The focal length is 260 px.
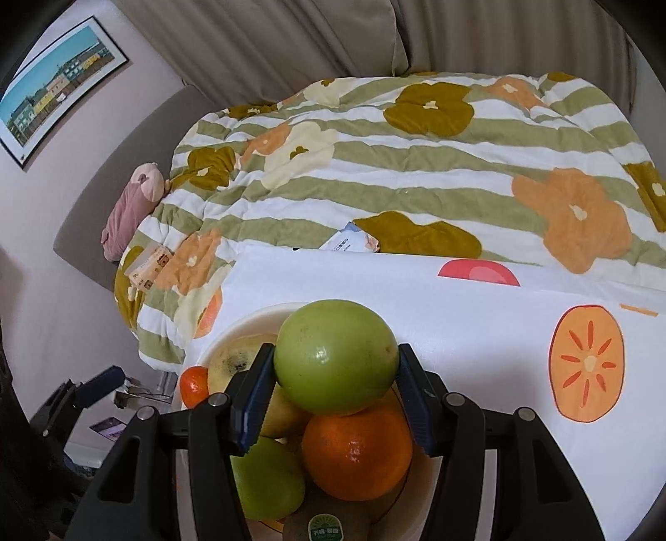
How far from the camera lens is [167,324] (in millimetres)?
583

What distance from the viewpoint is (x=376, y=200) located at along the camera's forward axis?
1.676ft

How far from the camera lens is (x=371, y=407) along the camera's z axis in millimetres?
116

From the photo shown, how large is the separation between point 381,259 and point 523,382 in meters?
0.155

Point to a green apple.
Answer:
(335, 357)

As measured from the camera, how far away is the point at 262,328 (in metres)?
0.184

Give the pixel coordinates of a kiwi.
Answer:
[327,529]

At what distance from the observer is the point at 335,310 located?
11.0cm

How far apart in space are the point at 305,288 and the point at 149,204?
84.3cm

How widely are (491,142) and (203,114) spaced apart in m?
1.333

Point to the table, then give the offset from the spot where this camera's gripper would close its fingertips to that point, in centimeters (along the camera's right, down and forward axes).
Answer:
[478, 333], offset (9.7, -0.4, 2.2)

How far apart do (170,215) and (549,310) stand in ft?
3.107

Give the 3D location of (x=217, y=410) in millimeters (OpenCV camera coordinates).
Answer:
(-38, 41, 70)

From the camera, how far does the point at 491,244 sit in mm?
353

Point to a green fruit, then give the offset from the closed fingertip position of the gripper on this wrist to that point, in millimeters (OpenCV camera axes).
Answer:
[266,478], offset (-33, 56, -36)

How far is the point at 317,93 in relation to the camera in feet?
2.736

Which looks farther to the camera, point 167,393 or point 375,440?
point 167,393

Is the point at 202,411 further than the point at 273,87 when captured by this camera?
No

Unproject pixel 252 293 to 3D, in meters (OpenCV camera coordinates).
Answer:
(-0.082, 0.008, 0.249)

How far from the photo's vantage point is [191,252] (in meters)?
0.676

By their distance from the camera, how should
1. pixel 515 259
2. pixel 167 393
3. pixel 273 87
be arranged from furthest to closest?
pixel 167 393 → pixel 273 87 → pixel 515 259
